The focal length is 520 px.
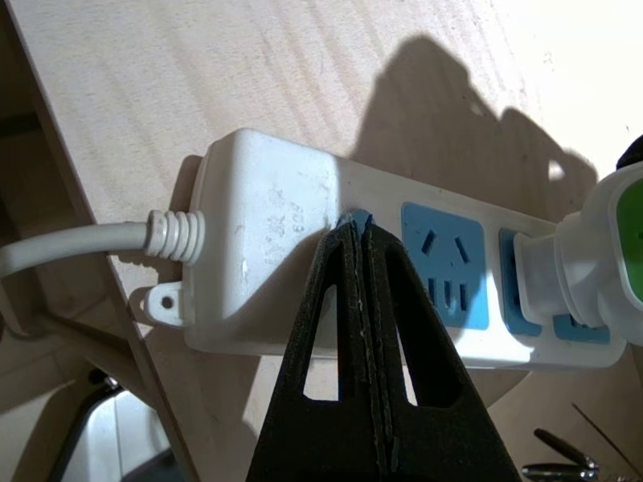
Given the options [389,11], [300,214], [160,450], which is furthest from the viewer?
[160,450]

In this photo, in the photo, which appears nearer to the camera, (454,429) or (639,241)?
(454,429)

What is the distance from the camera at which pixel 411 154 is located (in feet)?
0.70

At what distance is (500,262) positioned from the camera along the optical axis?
0.571ft

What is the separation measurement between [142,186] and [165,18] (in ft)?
0.17

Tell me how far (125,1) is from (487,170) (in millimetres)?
161

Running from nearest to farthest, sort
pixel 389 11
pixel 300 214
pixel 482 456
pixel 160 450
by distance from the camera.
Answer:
pixel 482 456 < pixel 300 214 < pixel 389 11 < pixel 160 450

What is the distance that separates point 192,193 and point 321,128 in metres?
0.06

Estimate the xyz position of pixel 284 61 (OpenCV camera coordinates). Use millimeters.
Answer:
(-13, -62, 182)

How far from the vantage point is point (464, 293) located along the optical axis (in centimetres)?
16.1

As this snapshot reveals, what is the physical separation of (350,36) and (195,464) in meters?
0.16

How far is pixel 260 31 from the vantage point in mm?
177

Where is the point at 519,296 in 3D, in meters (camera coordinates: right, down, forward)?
(0.066, 0.019, 0.176)

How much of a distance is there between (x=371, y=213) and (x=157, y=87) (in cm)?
7.4

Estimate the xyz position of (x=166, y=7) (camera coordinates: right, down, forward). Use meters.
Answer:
(-0.047, -0.070, 0.158)

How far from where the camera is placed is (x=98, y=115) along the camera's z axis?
14.6 cm

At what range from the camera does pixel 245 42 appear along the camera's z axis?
0.570ft

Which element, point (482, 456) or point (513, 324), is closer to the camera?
point (482, 456)

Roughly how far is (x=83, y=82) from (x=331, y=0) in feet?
0.31

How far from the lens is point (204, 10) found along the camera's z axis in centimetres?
16.5

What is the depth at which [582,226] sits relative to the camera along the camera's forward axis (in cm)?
15.8

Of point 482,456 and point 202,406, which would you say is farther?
point 202,406

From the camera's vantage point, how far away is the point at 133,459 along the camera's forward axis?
63.9 centimetres
